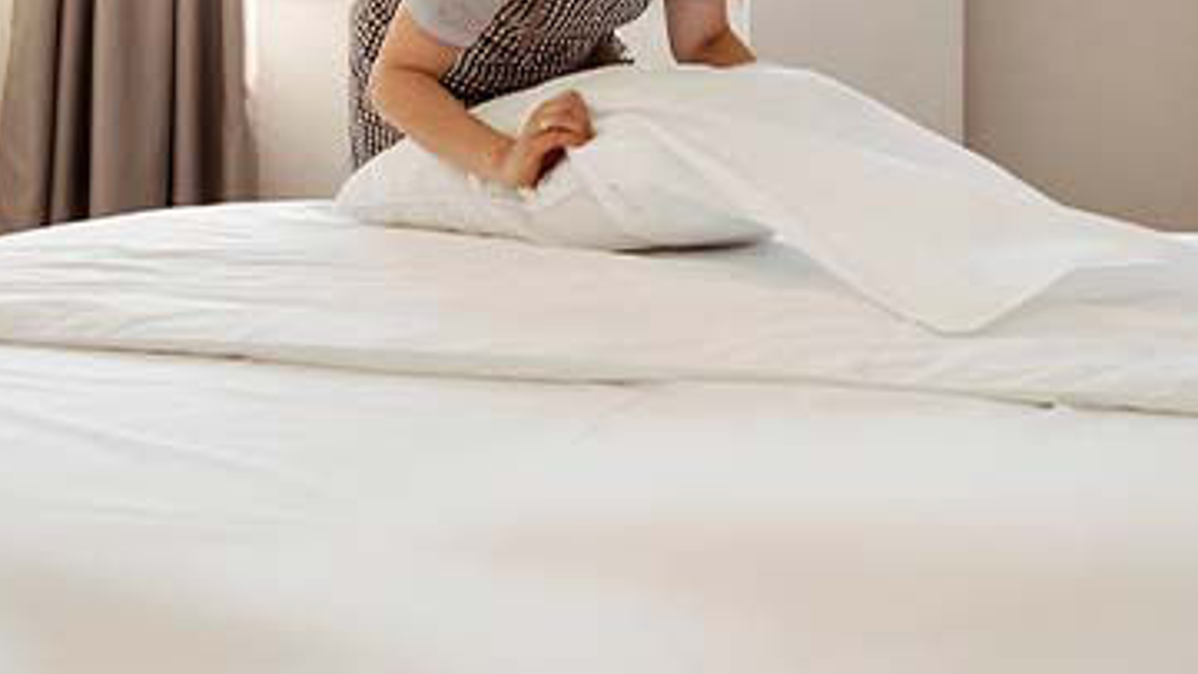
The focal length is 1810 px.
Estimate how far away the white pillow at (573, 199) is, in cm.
144.7
